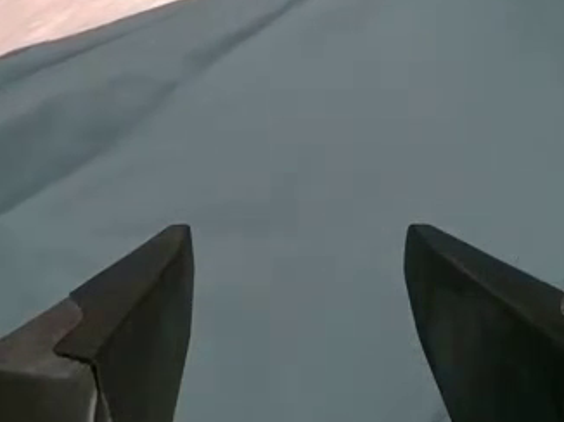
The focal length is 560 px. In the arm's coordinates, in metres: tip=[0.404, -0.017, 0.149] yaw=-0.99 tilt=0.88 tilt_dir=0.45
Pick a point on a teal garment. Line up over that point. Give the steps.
Teal garment: pixel (428, 80)
Where the gripper would land: (227, 360)
Error right in the picture ≈ 0.098 m
Error up in the picture ≈ 0.134 m
Picture right, in the arm's axes = (cos(yaw), sin(yaw)) = (cos(-0.99), sin(-0.99)) = (0.549, -0.836)
Picture up, in the arm's axes = (-sin(yaw), cos(yaw)) = (0.836, 0.549)
Move = error right × picture right + error up × picture up = 0.098 × (0.549, -0.836) + 0.134 × (0.836, 0.549) = (0.166, -0.008) m
Target = tip + move = (0.404, -0.017) + (0.166, -0.008) = (0.570, -0.025) m
Length of the move = √(0.166² + (-0.008)²) = 0.166 m
Lined up before the move (within 0.02 m)? 0.166 ≥ 0.02, so no
